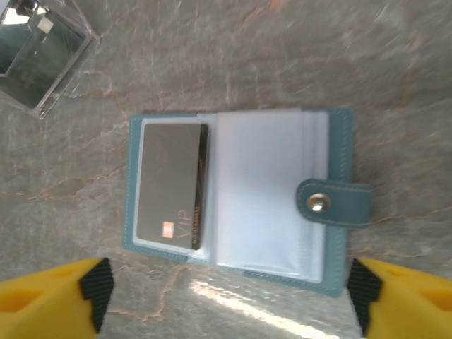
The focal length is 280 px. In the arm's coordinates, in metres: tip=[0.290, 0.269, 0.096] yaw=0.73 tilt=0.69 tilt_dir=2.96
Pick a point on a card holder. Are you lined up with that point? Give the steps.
Card holder: at (240, 198)
Spot straight below the gripper: (287, 237)
Error right in the picture ≈ -0.028 m
Error up in the picture ≈ 0.023 m
Picture right, in the arm's axes = (cos(yaw), sin(yaw)) = (cos(0.73), sin(0.73)) = (0.745, 0.667)
Picture up, in the arm's axes = (-sin(yaw), cos(yaw)) = (-0.667, 0.745)
Move = error right * picture right + error up * picture up = -0.028 * (0.745, 0.667) + 0.023 * (-0.667, 0.745) = (-0.036, -0.002) m
Goal = tip + move = (0.290, 0.269) + (-0.036, -0.002) = (0.254, 0.267) m
Distance to move = sqrt((-0.036)^2 + (-0.002)^2) = 0.036 m
Lined up (within 0.02 m)? 0.036 >= 0.02, so no
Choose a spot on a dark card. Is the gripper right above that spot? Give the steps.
Dark card: at (172, 185)
Spot straight below the gripper: (287, 237)
Error right in the picture ≈ -0.080 m
Error up in the picture ≈ 0.030 m
Picture right, in the arm's axes = (cos(yaw), sin(yaw)) = (cos(0.73), sin(0.73)) = (0.745, 0.667)
Picture up, in the arm's axes = (-sin(yaw), cos(yaw)) = (-0.667, 0.745)
Move = error right * picture right + error up * picture up = -0.080 * (0.745, 0.667) + 0.030 * (-0.667, 0.745) = (-0.080, -0.031) m
Goal = tip + move = (0.290, 0.269) + (-0.080, -0.031) = (0.210, 0.238) m
Distance to move = sqrt((-0.080)^2 + (-0.031)^2) = 0.086 m
Lined up (within 0.02 m)? 0.086 >= 0.02, so no
